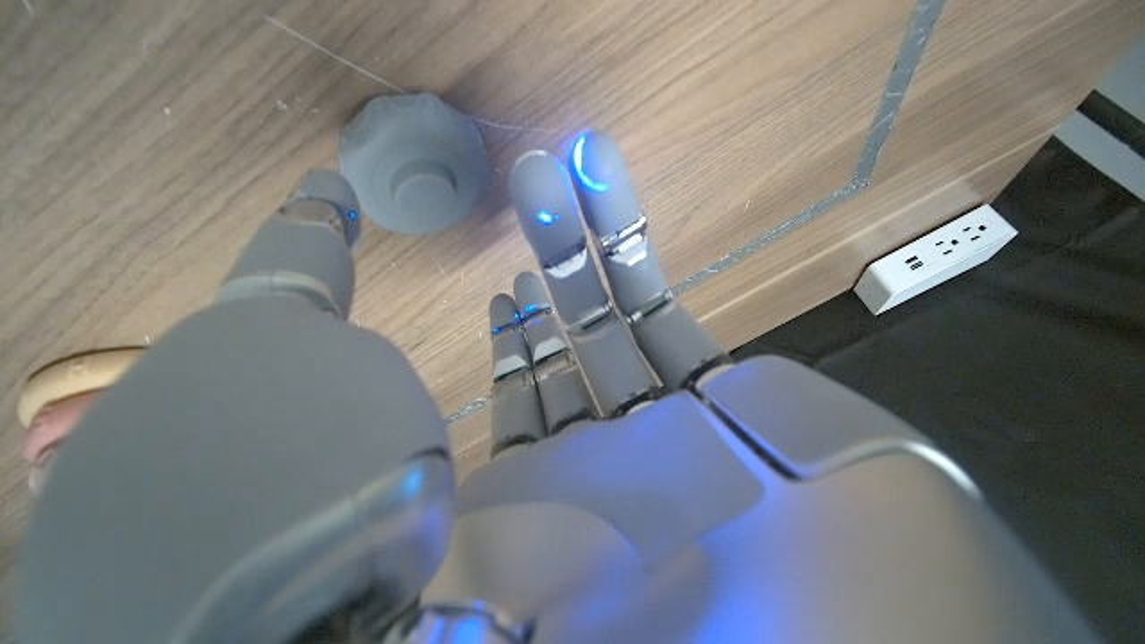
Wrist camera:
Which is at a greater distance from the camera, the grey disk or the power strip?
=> the power strip
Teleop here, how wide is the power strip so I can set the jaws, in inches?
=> 2.1 in
